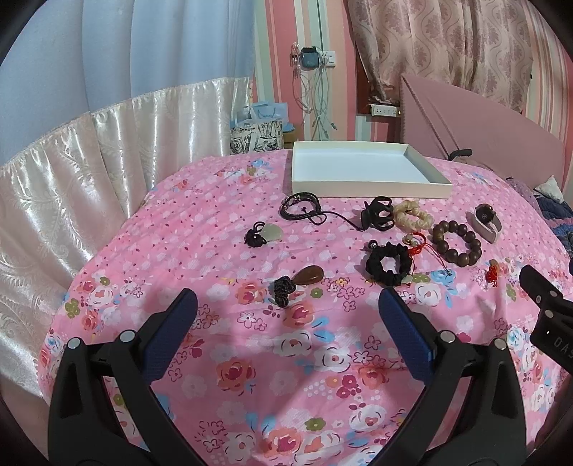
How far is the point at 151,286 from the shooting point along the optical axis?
0.221m

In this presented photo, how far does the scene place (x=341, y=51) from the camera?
0.825 meters

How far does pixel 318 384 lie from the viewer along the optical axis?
0.151 meters

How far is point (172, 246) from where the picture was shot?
29.0cm

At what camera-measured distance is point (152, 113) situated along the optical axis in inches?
16.04

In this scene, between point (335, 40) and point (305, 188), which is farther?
point (335, 40)

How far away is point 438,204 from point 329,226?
0.232 meters

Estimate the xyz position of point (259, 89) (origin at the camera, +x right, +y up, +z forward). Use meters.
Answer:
(-0.142, 0.741, 1.014)

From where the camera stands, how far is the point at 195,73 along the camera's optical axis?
49.7 centimetres

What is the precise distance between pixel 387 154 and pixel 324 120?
0.661 m

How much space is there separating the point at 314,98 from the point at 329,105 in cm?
8.6

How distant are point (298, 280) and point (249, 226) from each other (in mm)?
128

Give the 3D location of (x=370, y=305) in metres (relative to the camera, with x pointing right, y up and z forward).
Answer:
(0.088, -0.080, 0.209)

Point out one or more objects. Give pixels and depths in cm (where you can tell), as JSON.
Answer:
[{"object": "black braided cord bracelet", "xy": [300, 204]}, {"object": "wooden bead bracelet", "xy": [456, 243]}, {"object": "white shallow box", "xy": [369, 188], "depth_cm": 36.5}, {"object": "cream scrunchie", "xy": [413, 215], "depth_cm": 31.3}, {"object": "red string charm", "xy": [420, 246]}, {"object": "watch", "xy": [487, 219]}]

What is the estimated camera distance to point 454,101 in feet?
2.587

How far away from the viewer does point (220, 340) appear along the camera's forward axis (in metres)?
0.189

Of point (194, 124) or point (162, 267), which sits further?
point (194, 124)

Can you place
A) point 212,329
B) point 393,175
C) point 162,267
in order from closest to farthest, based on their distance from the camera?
point 212,329
point 162,267
point 393,175
